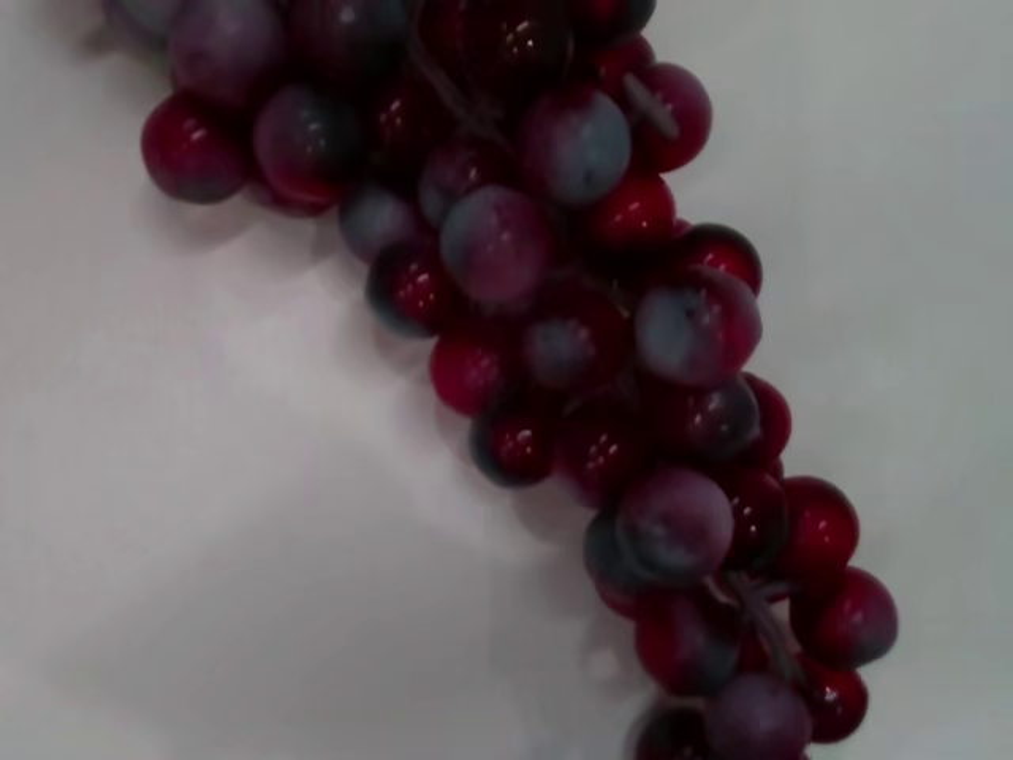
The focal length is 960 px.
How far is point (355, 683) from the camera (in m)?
0.178
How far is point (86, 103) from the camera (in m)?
0.177
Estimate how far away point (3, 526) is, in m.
0.166
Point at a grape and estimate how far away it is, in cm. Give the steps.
Pixel: (575, 133)
Opposite edges: (529, 114), (623, 176)
Apparent size = √((623 − 529)² + (176 − 114)²) = 113 px
Actual size ≈ 1.8 cm
Distance = focal length × actual size ÷ apparent size = 960 × 1.8 ÷ 113 = 15.3 cm
